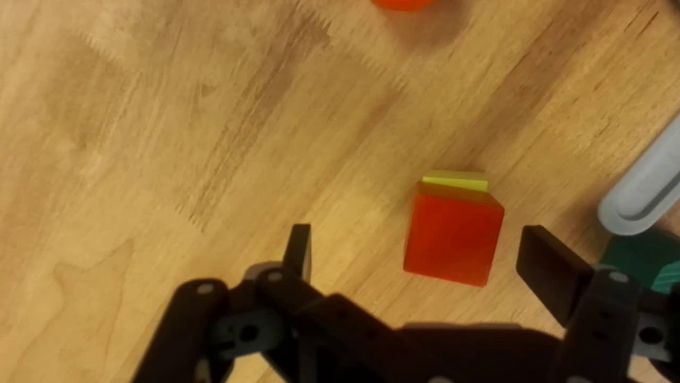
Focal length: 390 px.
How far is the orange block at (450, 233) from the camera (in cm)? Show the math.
True size: about 3.3 cm
Endpoints: (410, 225), (496, 242)
Apparent size = sqrt((496 - 410)^2 + (242 - 225)^2) = 88 px
Depth = focal length * true size / apparent size = 390 * 3.3 / 88 = 14.6 cm
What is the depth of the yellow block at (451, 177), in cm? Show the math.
True size: about 2.8 cm
Endpoints: (426, 173), (487, 183)
Apparent size = sqrt((487 - 426)^2 + (183 - 173)^2) = 62 px
Depth = focal length * true size / apparent size = 390 * 2.8 / 62 = 17.6 cm
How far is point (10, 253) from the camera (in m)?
0.254
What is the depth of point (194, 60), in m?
0.208
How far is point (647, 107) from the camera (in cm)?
17.8
